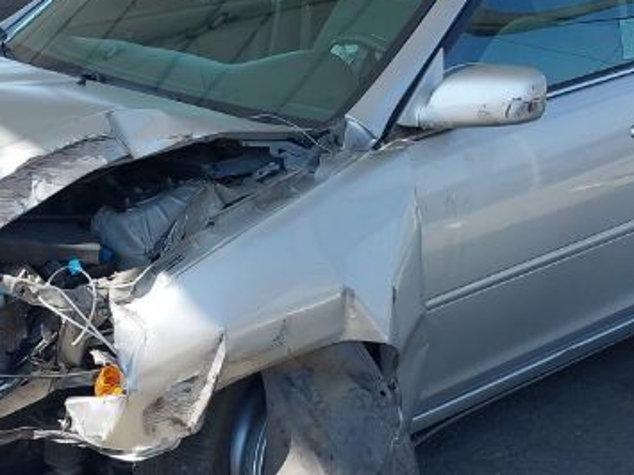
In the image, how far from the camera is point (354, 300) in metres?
3.16

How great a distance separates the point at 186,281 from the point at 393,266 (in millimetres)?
601

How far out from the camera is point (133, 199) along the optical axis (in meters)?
3.34

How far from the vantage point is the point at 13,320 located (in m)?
3.06

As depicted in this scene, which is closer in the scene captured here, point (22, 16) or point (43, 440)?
point (43, 440)

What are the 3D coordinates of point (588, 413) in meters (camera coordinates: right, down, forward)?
(0.92, 0.60, 4.48)

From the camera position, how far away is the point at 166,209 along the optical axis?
3.24m

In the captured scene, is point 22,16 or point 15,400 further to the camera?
point 22,16

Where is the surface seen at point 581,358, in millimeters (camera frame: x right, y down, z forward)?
(832, 380, 4167)

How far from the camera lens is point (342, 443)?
3.17 m

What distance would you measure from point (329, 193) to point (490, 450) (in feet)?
4.50

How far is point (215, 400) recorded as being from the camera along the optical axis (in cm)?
312

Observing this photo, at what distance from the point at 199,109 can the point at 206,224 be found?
54cm

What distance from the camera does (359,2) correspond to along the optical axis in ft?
12.6

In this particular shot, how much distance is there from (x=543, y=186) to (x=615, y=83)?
19.1 inches

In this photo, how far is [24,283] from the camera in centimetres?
294

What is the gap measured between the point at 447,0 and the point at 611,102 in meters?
0.63

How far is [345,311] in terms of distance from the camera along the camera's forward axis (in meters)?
3.15

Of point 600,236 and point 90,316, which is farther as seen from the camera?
point 600,236

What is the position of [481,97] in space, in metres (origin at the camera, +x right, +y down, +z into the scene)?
(0.41, -0.35, 3.33)

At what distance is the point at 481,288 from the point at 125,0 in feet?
5.23
